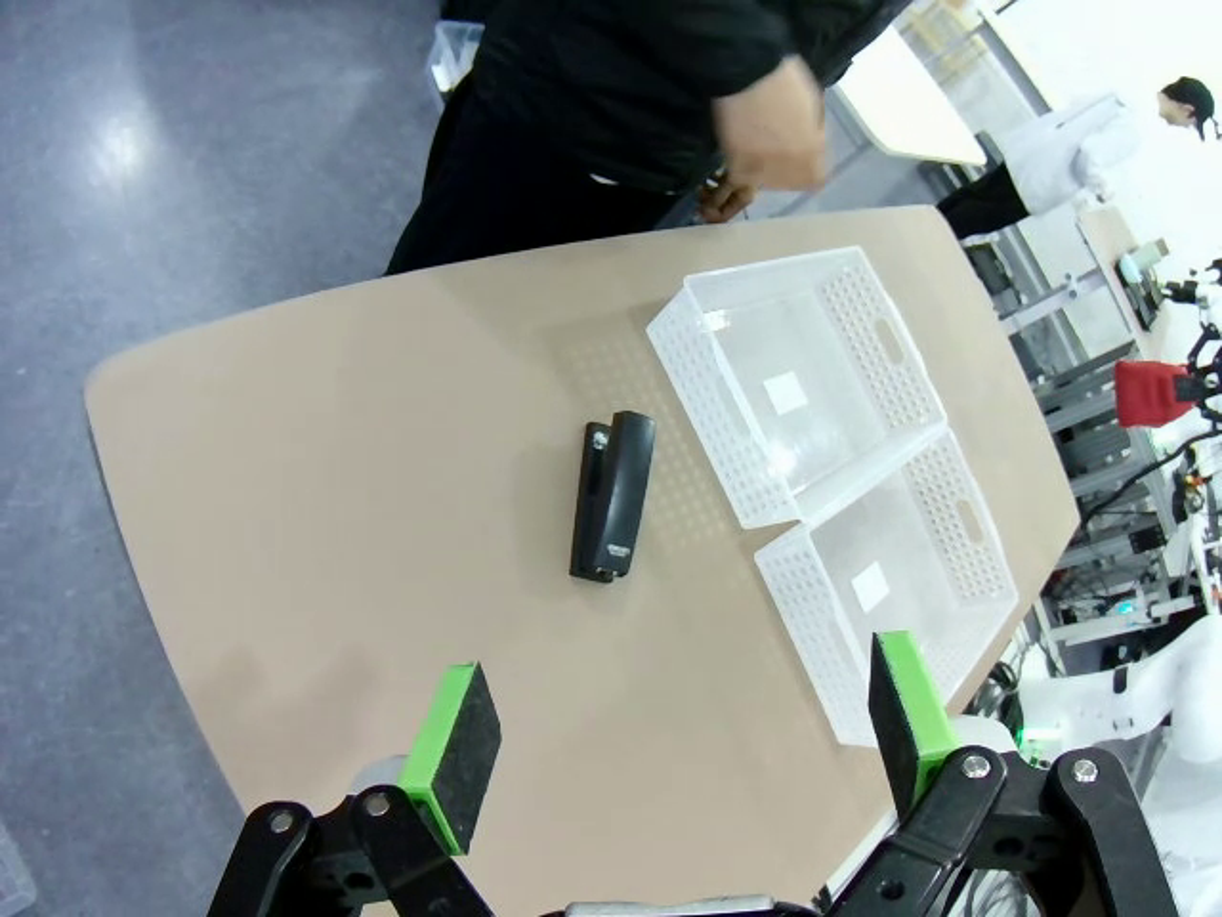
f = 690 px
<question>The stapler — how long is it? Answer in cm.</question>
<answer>11.6 cm</answer>
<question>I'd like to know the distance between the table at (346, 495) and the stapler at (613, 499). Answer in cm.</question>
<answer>17.4 cm</answer>
